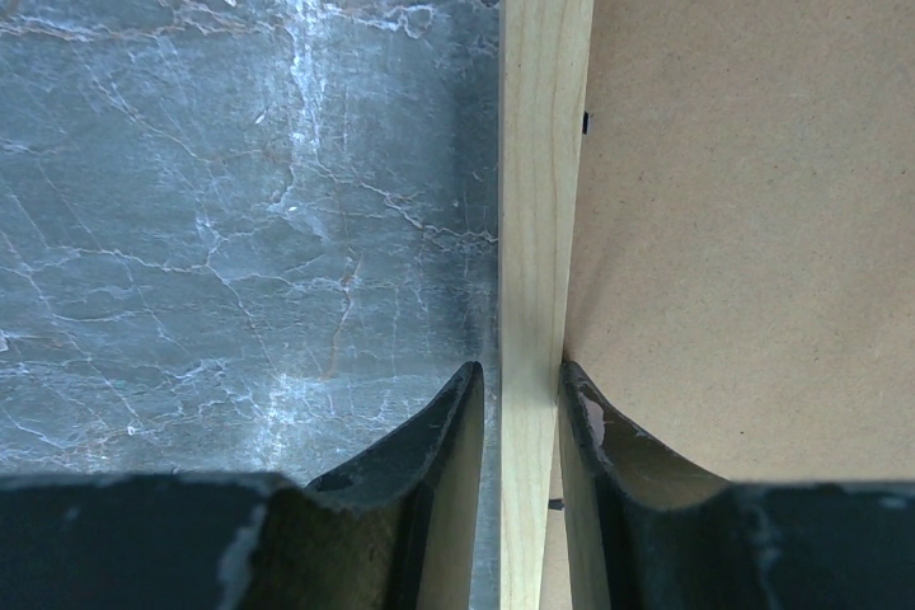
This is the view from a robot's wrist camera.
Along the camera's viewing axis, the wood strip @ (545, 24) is 0.10 metres out.
